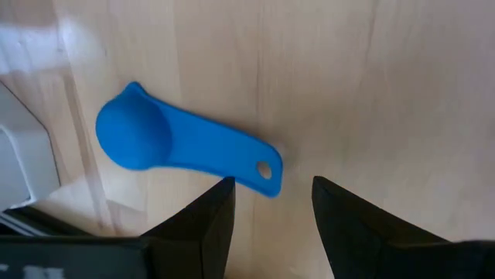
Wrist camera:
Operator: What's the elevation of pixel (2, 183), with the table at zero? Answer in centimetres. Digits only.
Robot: 3.9
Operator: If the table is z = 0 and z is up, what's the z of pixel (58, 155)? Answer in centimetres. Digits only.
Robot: 0.0
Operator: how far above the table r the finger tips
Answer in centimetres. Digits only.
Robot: 2.4
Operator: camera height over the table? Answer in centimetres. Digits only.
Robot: 11.2
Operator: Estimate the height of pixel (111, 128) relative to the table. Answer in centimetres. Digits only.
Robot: 2.1
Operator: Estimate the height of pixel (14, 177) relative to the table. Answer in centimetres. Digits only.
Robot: 3.1
